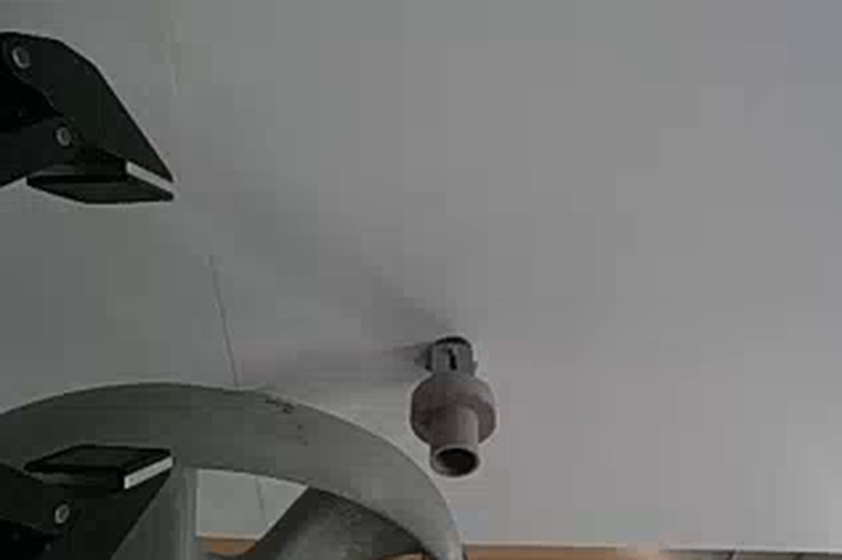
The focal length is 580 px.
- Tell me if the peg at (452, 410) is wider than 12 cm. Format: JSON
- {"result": false}
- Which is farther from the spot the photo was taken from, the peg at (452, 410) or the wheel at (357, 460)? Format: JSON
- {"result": "peg"}
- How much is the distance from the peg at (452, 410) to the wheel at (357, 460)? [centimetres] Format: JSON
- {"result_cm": 19.8}
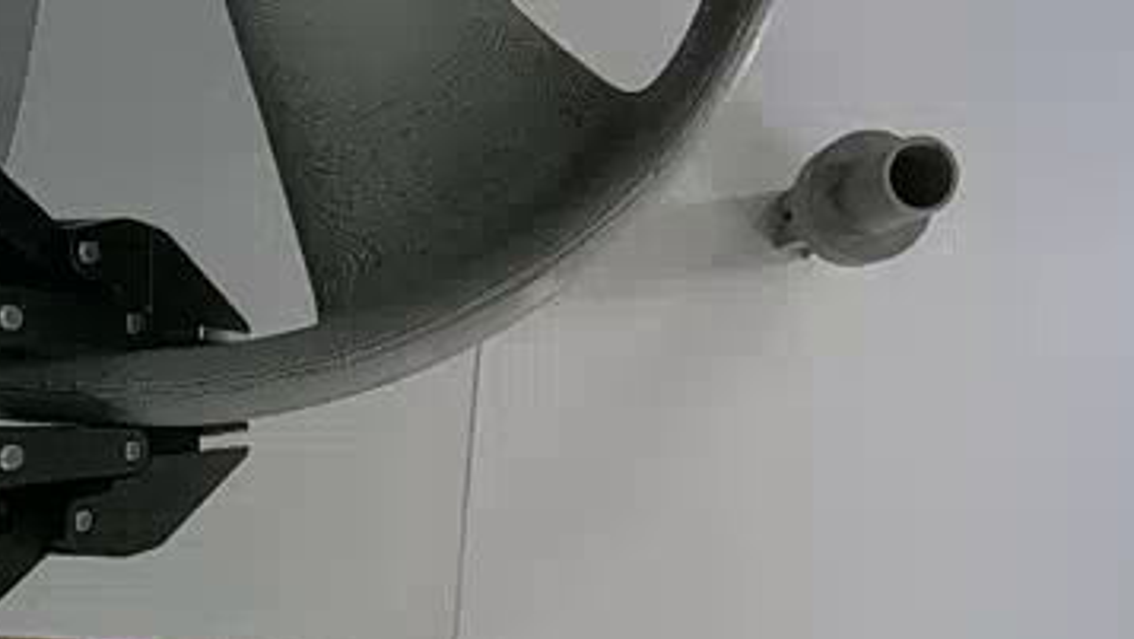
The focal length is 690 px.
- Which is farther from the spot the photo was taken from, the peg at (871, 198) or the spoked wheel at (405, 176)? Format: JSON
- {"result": "peg"}
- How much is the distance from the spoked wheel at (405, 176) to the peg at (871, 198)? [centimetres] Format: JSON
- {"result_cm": 26.9}
